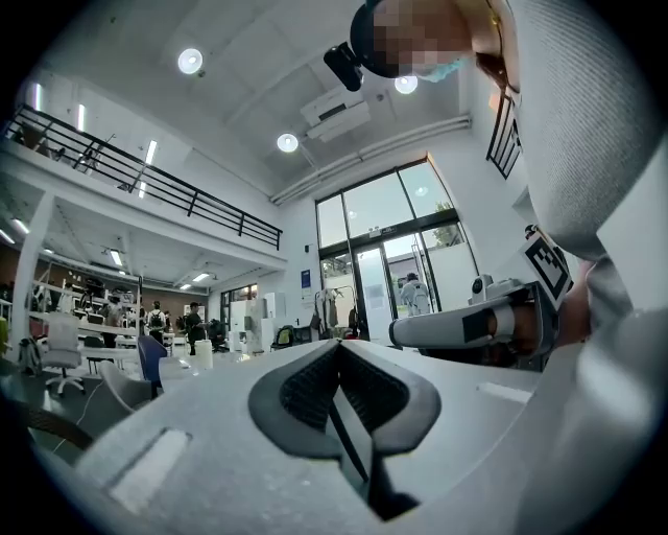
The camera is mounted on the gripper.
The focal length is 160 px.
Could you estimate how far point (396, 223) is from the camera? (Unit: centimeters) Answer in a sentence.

The z-distance from the camera to point (396, 223) is 355.3 centimeters.

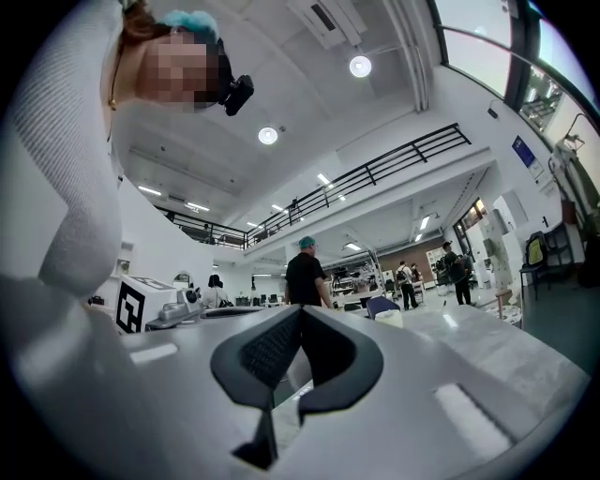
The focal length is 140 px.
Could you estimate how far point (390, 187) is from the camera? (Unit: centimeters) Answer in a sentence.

The z-distance from the camera to point (390, 187) is 254.1 centimeters.

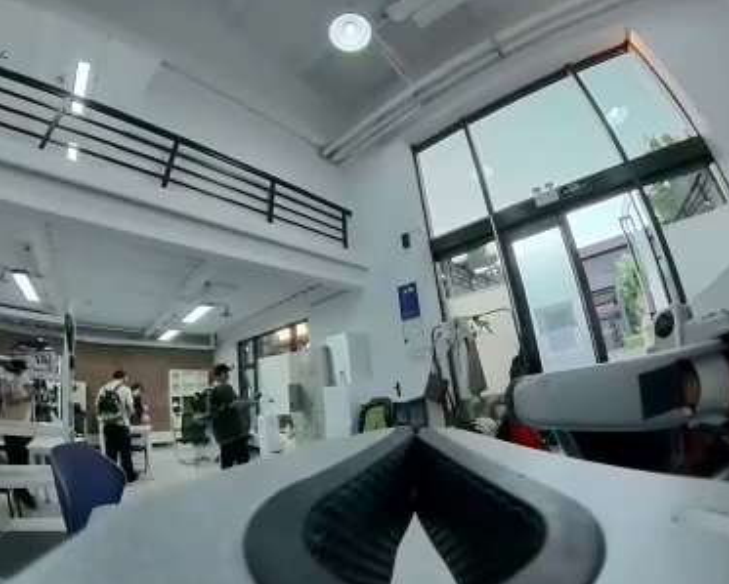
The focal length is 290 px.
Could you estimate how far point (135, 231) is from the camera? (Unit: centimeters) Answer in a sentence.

The z-distance from the camera to point (135, 231) is 229.6 centimeters.

